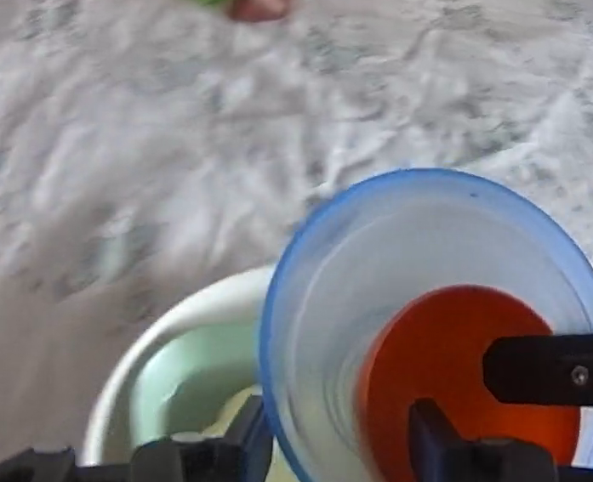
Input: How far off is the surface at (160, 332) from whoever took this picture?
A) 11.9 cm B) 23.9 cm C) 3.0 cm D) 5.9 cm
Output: B
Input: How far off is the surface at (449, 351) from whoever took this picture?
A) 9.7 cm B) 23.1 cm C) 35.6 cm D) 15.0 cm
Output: D
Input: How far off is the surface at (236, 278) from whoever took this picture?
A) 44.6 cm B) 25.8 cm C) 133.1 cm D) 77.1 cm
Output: B
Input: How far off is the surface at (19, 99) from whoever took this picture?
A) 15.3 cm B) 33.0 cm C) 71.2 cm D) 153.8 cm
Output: B
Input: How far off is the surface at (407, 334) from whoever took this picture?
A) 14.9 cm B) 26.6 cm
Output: A
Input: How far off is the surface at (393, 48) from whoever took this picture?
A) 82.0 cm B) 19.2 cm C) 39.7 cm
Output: C
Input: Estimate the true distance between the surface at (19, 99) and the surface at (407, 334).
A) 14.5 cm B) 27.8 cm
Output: B
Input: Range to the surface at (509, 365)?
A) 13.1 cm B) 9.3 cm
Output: A
